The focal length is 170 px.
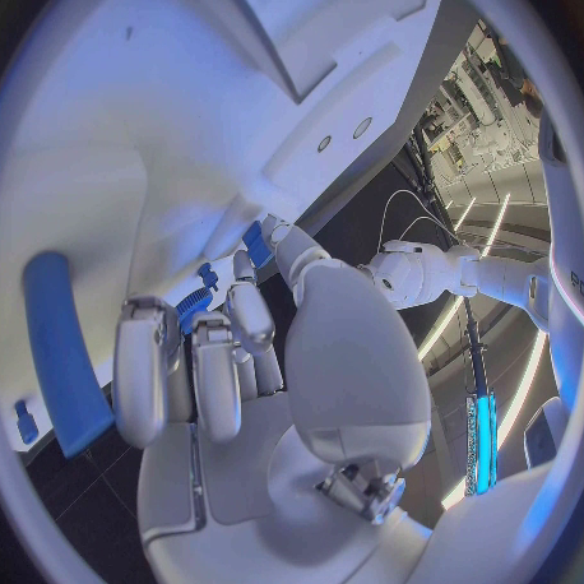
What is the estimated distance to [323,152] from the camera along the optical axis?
0.113 meters

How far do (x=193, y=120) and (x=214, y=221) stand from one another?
6.3 cm

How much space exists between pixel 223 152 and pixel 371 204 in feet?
2.154

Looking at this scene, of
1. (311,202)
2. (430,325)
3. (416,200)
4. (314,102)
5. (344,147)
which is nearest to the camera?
(314,102)

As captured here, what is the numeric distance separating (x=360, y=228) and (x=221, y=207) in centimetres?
62.9

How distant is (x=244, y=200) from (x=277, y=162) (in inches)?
1.14

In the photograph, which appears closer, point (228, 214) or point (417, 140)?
point (228, 214)

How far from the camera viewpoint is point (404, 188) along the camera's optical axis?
53.3cm

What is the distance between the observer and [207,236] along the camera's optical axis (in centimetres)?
10.7

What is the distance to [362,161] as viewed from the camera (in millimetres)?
246

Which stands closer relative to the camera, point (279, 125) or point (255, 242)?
point (279, 125)

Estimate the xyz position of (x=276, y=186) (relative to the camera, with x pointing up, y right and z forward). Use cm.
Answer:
(6.5, -1.2, 12.2)

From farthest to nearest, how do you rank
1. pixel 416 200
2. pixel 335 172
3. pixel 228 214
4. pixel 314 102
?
pixel 416 200 > pixel 335 172 > pixel 228 214 > pixel 314 102

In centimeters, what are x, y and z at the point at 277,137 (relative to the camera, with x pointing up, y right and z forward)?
(6.9, -0.8, 8.0)

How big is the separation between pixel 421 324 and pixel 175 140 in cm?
148.9

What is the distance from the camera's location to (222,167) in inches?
2.78

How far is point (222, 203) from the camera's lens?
9.3 centimetres

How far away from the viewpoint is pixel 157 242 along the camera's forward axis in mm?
71

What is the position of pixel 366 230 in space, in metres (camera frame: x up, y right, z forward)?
(0.193, 0.292, 0.616)

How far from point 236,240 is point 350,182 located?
0.942 feet

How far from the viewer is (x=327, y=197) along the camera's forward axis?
0.917ft

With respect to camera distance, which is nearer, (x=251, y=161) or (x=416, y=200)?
(x=251, y=161)

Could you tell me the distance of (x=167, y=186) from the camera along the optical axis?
0.175 ft
